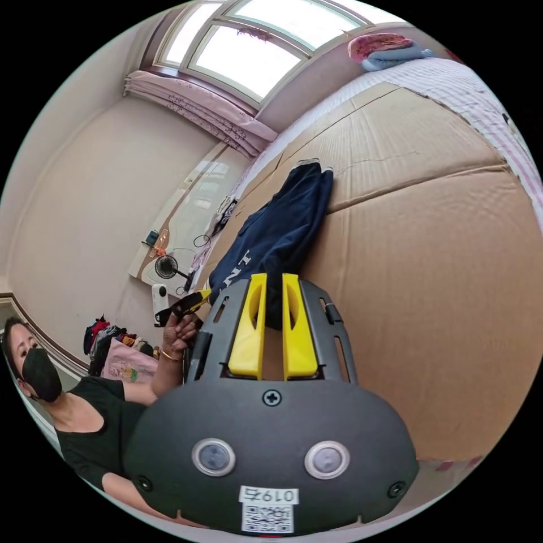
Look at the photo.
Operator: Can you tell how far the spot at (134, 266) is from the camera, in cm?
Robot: Roughly 158.1cm
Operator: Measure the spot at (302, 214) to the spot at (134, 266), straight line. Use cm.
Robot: Roughly 223.9cm
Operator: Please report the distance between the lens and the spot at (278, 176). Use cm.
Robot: Roughly 73.3cm
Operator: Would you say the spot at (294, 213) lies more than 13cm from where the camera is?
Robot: Yes
